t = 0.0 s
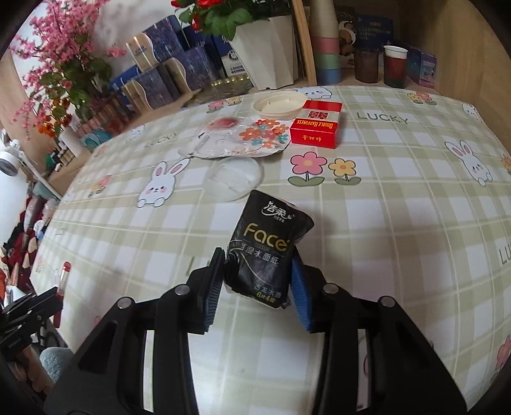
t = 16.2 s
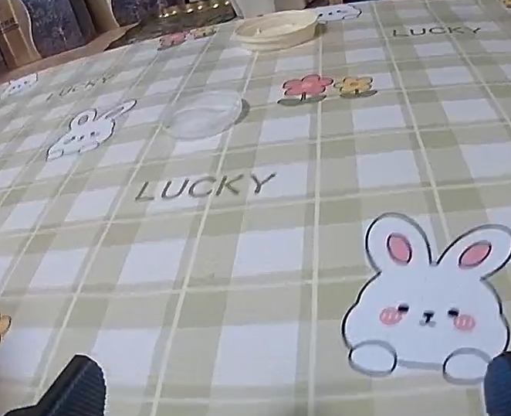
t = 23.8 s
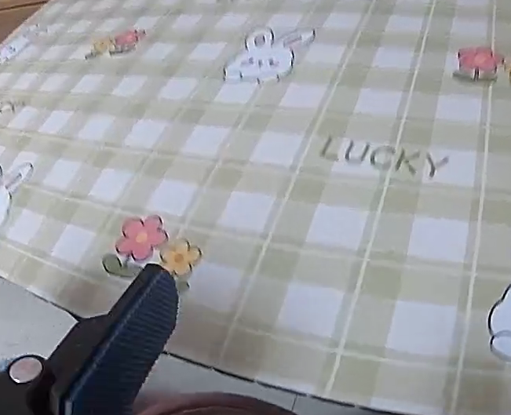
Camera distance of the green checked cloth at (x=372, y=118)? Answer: 0.366 meters.
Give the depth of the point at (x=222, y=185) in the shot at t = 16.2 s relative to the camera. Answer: 0.299 meters.
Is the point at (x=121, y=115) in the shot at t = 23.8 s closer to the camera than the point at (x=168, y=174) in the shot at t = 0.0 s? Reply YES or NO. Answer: NO.
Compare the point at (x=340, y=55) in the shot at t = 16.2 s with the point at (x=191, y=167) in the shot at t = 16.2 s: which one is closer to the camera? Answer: The point at (x=191, y=167) in the shot at t = 16.2 s.
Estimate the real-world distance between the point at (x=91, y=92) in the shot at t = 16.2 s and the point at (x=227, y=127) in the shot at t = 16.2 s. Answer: 0.240 meters.
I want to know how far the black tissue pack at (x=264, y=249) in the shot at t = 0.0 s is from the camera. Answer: 0.108 meters.
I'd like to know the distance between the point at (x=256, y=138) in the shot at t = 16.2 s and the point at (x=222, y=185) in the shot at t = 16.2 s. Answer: 0.054 meters.
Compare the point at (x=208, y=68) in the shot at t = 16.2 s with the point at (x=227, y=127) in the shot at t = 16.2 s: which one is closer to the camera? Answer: The point at (x=227, y=127) in the shot at t = 16.2 s.
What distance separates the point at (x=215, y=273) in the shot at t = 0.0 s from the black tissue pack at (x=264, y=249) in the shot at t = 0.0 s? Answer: 0.031 meters.
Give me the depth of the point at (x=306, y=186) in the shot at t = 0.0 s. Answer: 0.196 meters.
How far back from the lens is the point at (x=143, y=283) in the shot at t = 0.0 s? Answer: 0.171 meters.
